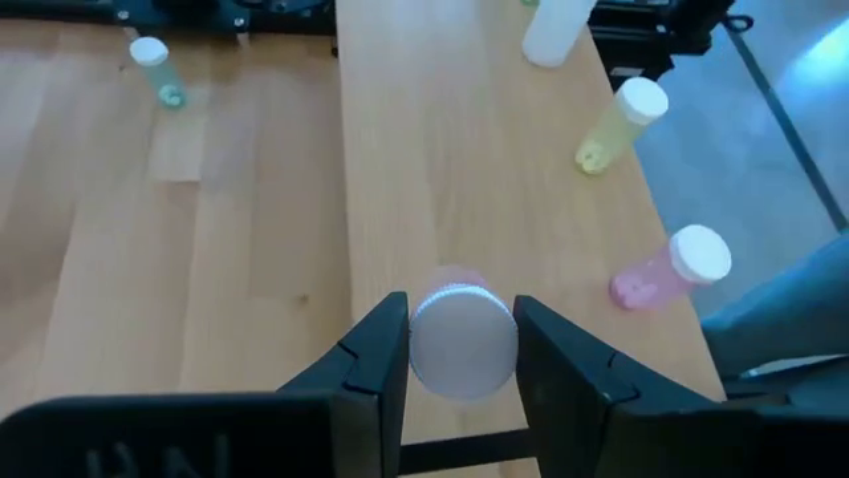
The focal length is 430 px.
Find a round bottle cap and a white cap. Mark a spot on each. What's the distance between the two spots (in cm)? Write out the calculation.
Round bottle cap: pixel (641, 94), depth ≈ 22.8 cm
White cap: pixel (464, 337), depth ≈ 10.2 cm
Difference across the image ≈ 14.7 cm
Depth difference = 22.8 - 10.2 = 12.6 cm
Distance = √(difference across the image² + depth difference²) = √(14.7² + 12.6²) = 19.4 cm
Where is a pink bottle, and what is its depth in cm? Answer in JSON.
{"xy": [691, 263], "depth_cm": 19.0}
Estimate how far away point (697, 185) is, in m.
1.605
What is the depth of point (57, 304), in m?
0.327
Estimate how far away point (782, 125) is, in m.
1.848
